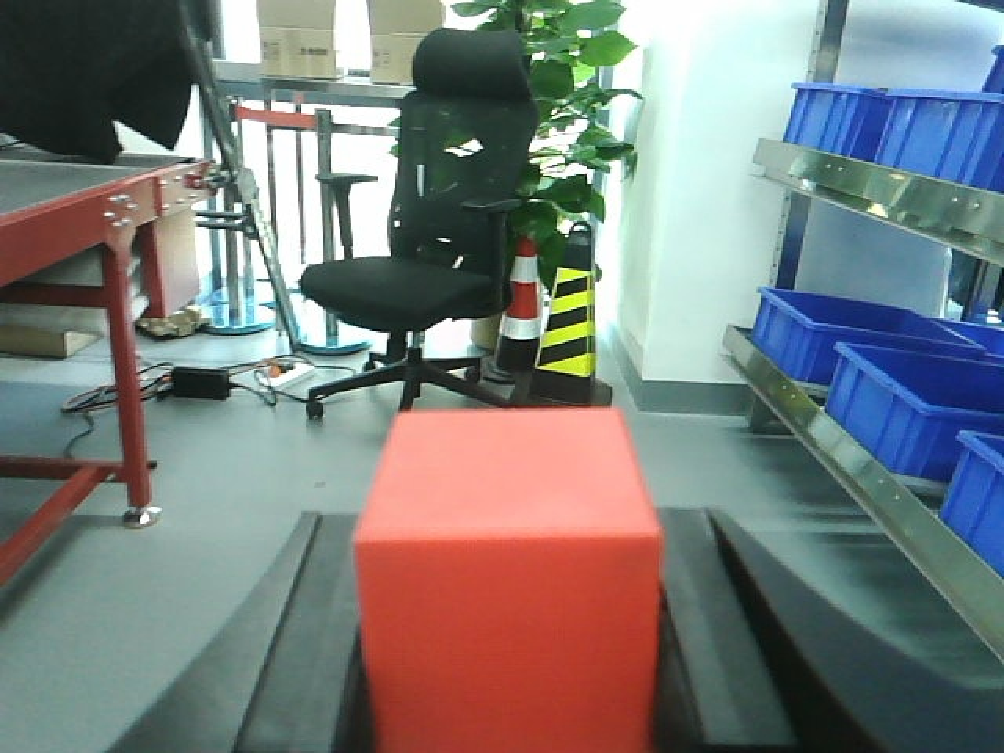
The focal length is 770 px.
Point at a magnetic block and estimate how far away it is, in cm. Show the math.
Pixel: (510, 534)
Endpoints: (358, 580), (659, 580)
Size in pixels = 659 - 358 = 301 px
Actual size ≈ 3.2 cm
Depth = focal length × actual size / size in pixels = 770 × 3.2 / 301 = 8.2 cm
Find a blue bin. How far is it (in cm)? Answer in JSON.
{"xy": [904, 403], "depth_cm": 144.4}
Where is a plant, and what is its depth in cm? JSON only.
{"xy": [570, 40], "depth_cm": 256.4}
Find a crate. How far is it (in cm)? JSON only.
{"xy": [835, 118], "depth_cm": 175.8}
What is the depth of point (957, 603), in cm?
115.8
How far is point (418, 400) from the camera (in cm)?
255.6
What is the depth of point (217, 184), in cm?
211.2
